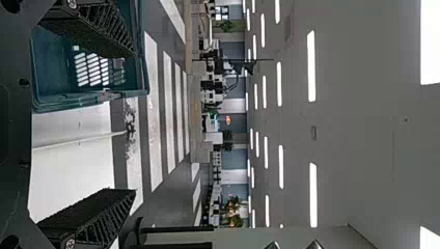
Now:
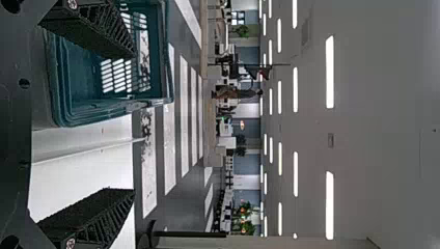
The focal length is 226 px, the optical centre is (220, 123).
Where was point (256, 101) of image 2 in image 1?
[242, 96]
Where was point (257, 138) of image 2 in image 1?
[244, 133]
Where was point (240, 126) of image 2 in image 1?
[226, 121]
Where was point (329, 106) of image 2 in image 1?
[311, 99]
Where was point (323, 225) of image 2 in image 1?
[307, 215]
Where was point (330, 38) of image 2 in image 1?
[311, 34]
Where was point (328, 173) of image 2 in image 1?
[311, 165]
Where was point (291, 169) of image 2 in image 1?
[276, 162]
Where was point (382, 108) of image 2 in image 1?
[360, 100]
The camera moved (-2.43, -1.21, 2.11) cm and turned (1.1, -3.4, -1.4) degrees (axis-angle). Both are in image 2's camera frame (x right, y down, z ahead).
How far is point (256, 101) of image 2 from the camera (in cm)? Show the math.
Match in image 1: (242, 96)
Lens distortion: small
Corrected for the turn = (242, 96) rotated by (-1.1, 3.4, 1.4) degrees = (256, 101)
Disparity in x = 256 − 256 = 0 px, too small to triangulate
Depth ≈ 1291.9 cm
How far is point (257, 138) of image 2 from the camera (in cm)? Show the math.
Match in image 1: (244, 133)
Lens distortion: small
Corrected for the turn = (244, 133) rotated by (-1.1, 3.4, 1.4) degrees = (257, 138)
Disparity in x = 257 − 257 = 0 px, too small to triangulate
Depth ≈ 1288.5 cm
